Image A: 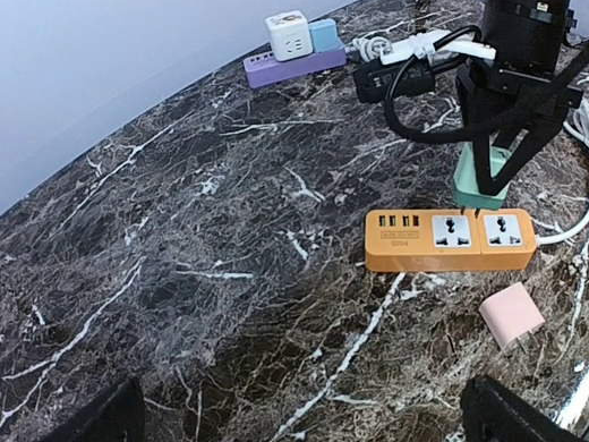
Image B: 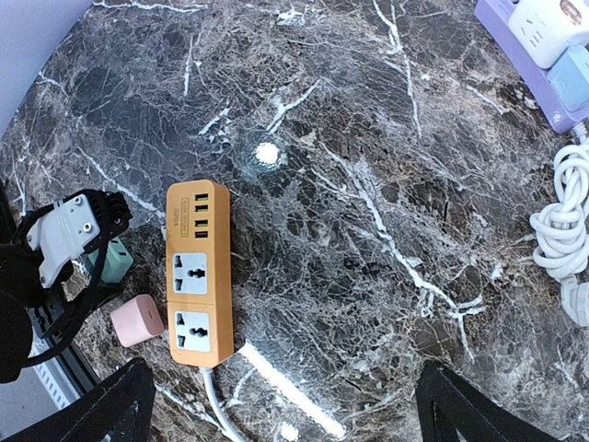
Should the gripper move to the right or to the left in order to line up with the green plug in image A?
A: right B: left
A
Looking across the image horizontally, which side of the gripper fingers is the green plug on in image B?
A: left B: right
A
